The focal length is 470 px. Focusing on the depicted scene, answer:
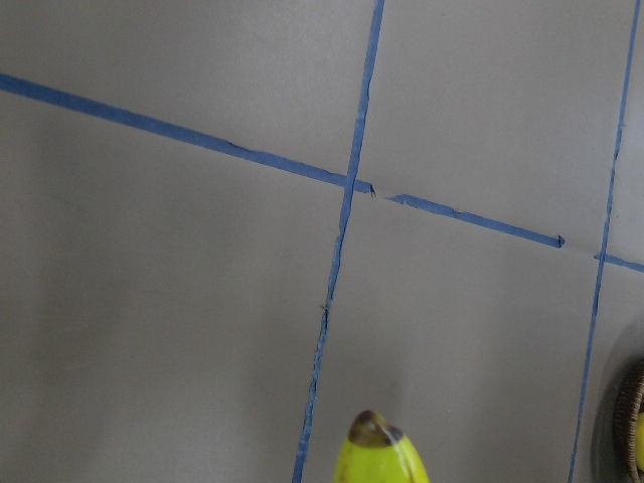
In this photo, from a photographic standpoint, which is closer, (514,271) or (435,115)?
(435,115)

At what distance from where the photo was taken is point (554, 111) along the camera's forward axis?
0.54 m

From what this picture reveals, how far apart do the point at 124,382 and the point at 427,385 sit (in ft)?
0.92

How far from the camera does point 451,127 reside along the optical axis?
1.521 ft

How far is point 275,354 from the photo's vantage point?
14.90 inches

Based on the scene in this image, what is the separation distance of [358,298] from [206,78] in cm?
21.9

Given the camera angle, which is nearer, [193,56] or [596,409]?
[193,56]

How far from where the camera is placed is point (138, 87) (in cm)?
31.9

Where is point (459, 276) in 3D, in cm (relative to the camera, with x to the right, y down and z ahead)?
(13.9, 3.3, 47.7)

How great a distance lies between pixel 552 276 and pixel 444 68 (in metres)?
0.28

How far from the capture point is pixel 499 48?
49.3 centimetres

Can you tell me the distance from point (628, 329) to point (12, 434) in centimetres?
70.5

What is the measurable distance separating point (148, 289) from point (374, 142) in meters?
0.23

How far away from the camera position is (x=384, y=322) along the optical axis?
1.420 feet

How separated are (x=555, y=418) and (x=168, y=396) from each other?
1.532 ft

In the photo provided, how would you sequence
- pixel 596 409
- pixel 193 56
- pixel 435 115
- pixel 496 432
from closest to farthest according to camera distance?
1. pixel 193 56
2. pixel 435 115
3. pixel 496 432
4. pixel 596 409

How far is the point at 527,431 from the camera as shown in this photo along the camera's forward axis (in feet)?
1.78

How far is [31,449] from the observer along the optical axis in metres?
0.30

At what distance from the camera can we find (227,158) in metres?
0.35

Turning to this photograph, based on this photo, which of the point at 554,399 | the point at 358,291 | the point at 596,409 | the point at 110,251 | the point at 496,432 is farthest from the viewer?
the point at 596,409

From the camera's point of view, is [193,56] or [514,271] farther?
[514,271]

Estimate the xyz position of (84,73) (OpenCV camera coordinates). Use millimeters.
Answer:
(-155, -110, 303)

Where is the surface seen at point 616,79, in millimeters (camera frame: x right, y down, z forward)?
(381, -213, 604)
